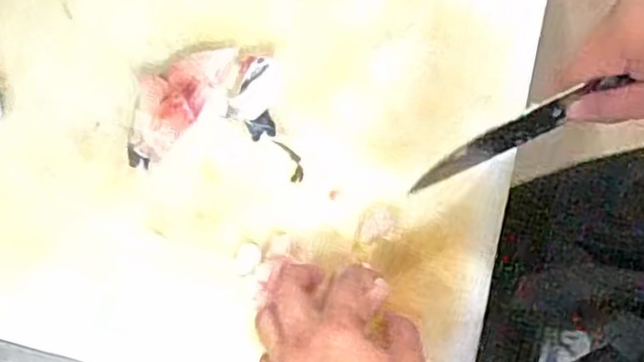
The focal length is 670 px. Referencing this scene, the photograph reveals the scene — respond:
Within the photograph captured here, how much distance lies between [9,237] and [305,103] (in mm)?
257

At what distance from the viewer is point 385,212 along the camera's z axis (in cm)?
52.7

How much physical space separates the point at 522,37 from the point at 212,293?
0.331 m

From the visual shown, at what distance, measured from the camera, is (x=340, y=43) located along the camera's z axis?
56.7 centimetres

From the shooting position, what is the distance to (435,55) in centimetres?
56.7

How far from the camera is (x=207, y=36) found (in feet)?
1.852

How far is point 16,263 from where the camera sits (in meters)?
0.519

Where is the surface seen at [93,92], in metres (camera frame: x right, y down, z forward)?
(-0.190, -0.073, 0.558)

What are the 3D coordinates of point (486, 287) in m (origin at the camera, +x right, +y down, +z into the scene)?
(0.127, 0.083, 0.520)

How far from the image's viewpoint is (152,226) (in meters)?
0.521

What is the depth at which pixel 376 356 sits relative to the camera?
0.408 metres

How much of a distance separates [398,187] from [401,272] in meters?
0.067

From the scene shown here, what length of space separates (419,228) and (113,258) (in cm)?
23.6

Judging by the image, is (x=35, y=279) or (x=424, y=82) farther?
(x=424, y=82)

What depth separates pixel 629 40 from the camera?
0.419 m

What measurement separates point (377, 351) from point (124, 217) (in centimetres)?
23.1

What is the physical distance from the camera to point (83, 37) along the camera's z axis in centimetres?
56.9

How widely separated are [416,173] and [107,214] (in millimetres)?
246

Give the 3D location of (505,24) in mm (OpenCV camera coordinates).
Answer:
(156, -133, 572)

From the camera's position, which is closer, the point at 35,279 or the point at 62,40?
the point at 35,279
